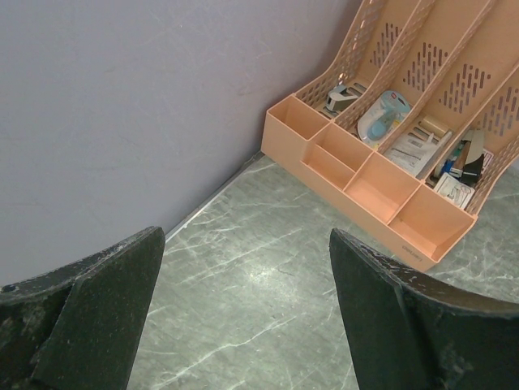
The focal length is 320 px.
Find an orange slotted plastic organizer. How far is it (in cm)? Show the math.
Position in the image: (365, 183)
Opposite edges: (344, 41), (507, 167)
Size in pixels = sqrt((507 - 344)^2 + (167 - 41)^2) = 206 px
Real size: about 33.0 cm
Depth = focal length * real size / size in pixels = 320 * 33.0 / 206 = 51.3 cm
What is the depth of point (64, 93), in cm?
22.9
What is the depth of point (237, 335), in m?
0.389
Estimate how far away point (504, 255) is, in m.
0.496
